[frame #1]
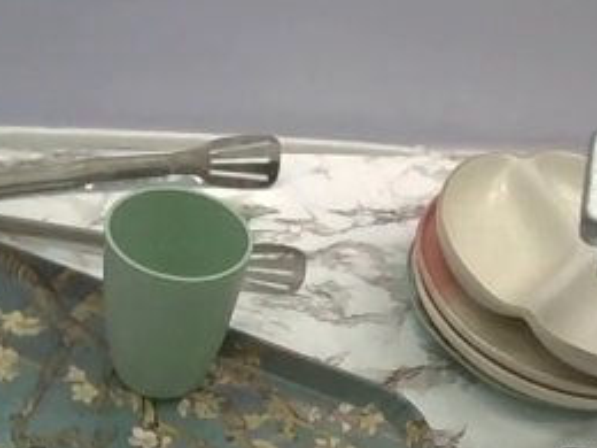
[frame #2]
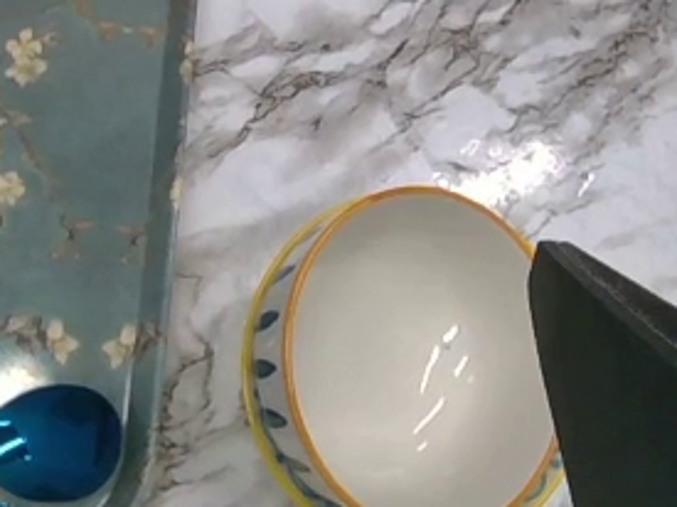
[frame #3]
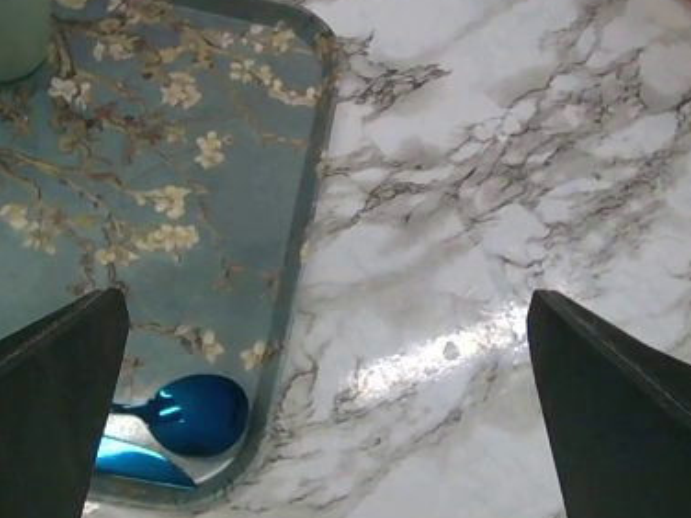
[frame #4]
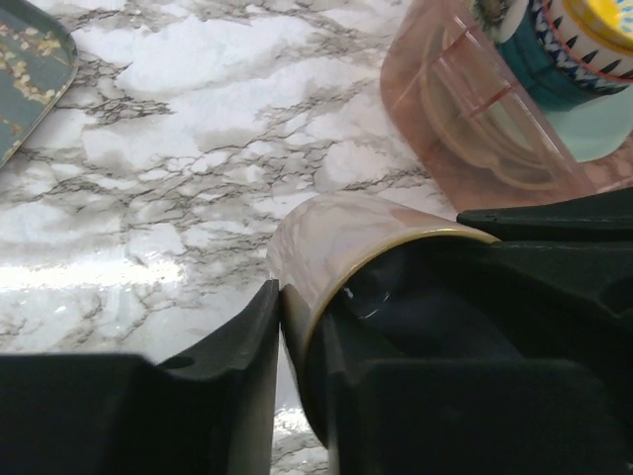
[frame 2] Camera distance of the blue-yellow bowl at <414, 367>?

Roughly 384 mm from the viewpoint.

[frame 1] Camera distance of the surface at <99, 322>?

The camera is 560 mm from the surface at <99, 322>.

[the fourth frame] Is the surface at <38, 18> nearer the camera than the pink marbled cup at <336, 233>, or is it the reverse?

The nearer one is the pink marbled cup at <336, 233>.

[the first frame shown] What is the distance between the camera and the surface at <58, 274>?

Estimated at 578 mm.

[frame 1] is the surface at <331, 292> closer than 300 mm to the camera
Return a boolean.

false

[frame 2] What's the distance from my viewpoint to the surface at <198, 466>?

Around 366 mm.

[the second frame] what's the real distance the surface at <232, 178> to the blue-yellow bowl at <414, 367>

105 mm or so.

